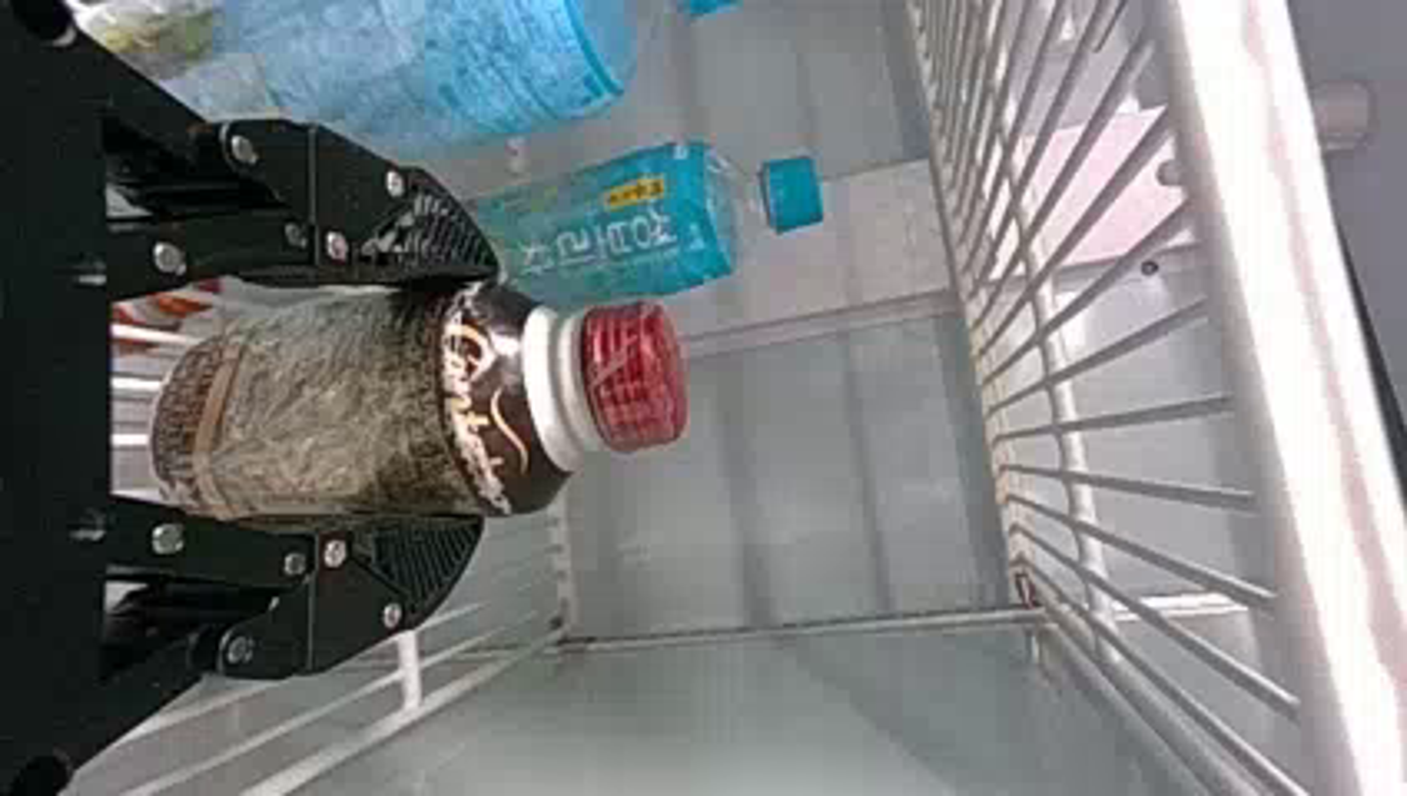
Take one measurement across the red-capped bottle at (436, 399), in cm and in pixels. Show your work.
Actual size ~ 13.4 cm
Endpoints: (156, 404), (684, 396)
Size in pixels = sqrt((684 - 156)**2 + (404 - 396)**2) = 528 px
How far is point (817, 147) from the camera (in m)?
0.478
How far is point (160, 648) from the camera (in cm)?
10.3
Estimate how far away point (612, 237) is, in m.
0.311
